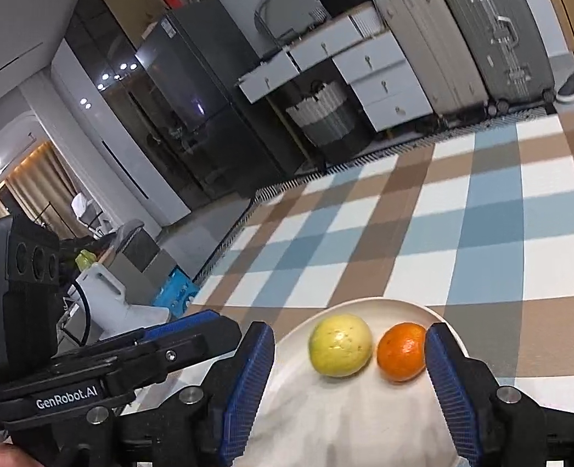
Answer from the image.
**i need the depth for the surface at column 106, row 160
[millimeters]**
3660 mm

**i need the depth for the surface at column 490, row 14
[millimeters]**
1061 mm

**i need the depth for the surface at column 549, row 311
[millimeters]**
186 mm

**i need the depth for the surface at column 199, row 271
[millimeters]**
2262 mm

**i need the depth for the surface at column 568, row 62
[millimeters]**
1345 mm

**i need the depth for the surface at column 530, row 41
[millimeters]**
1024 mm

